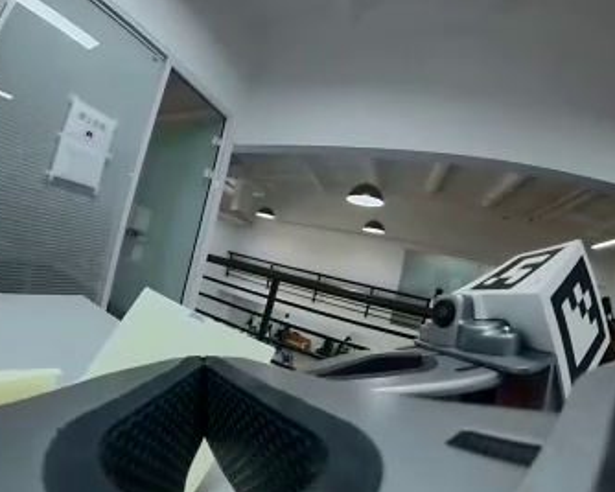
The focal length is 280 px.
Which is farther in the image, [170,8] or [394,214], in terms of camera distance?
[394,214]

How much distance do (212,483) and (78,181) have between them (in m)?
1.530

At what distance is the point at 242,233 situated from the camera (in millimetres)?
6461

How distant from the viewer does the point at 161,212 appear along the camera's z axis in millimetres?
2068

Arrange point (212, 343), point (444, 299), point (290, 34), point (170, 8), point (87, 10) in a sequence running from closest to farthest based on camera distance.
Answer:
point (444, 299) < point (212, 343) < point (87, 10) < point (170, 8) < point (290, 34)

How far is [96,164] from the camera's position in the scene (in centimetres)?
121.4

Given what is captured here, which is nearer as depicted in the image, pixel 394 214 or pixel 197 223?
pixel 197 223

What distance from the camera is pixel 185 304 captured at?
7.495ft

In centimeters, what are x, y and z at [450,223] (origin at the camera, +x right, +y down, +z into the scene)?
(289.1, -40.5, 577.1)

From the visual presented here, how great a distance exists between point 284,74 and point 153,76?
144.2 cm

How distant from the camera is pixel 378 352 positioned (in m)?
0.182

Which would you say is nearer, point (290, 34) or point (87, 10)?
point (87, 10)

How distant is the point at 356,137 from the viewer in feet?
7.442

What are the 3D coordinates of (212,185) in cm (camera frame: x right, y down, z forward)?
(-82.6, -54.9, 235.1)

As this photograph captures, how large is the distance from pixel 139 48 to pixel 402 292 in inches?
256.02

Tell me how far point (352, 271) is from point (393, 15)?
472.1 cm

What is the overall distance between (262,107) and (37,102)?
6.693 feet

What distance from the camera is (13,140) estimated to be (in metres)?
0.738

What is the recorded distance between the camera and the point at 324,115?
2.363 metres

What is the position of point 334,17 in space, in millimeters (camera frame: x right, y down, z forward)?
(443, -2301, 2462)

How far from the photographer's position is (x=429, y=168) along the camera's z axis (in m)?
4.979

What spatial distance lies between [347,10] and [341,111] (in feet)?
3.914

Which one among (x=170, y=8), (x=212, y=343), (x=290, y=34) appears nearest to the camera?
(x=212, y=343)
